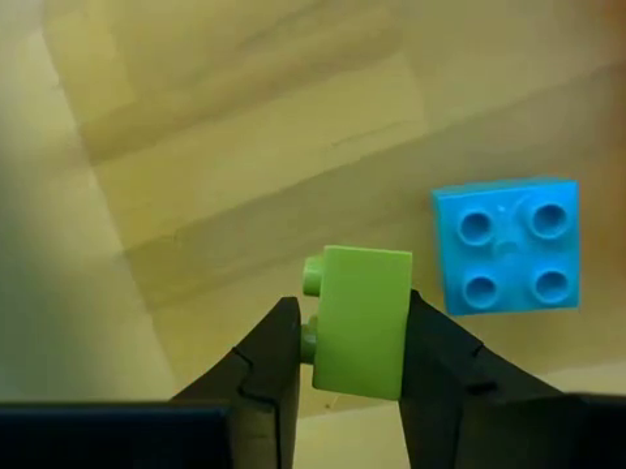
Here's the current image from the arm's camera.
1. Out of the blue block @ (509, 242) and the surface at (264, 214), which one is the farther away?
the surface at (264, 214)
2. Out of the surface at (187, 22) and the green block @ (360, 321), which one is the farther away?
the surface at (187, 22)
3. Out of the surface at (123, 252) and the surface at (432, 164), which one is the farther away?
the surface at (123, 252)
